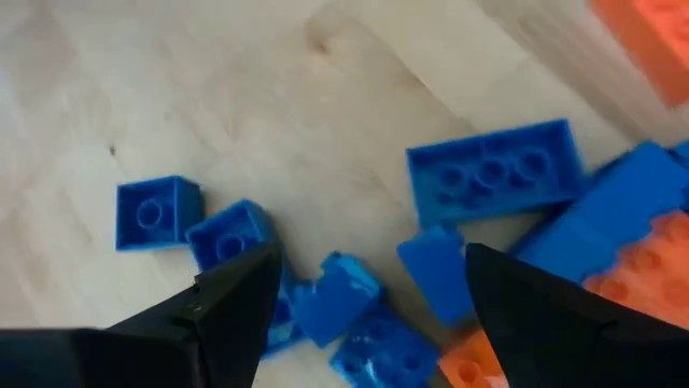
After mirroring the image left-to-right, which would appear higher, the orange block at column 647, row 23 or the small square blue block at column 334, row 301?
the orange block
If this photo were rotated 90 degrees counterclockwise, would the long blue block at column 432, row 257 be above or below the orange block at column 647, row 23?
below
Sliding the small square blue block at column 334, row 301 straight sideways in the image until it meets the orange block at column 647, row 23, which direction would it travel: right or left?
right
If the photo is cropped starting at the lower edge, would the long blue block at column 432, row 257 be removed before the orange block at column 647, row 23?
yes
